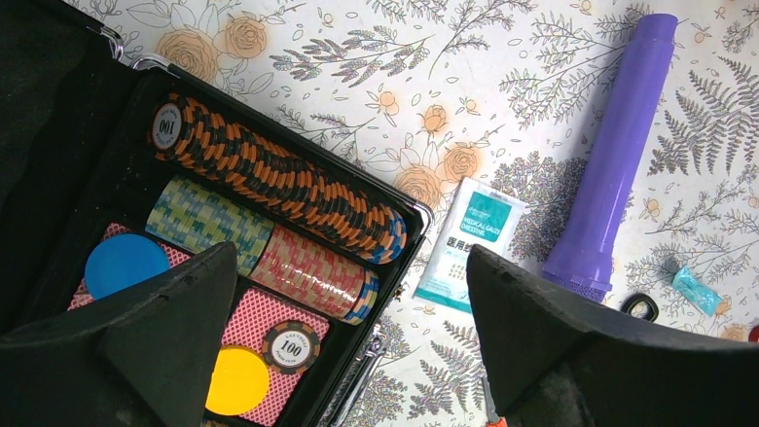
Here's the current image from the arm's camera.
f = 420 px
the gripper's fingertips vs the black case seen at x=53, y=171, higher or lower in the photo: lower
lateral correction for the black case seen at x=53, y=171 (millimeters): 163 to the left
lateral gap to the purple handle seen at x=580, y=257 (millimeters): 168 to the right
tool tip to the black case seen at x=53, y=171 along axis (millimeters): 75
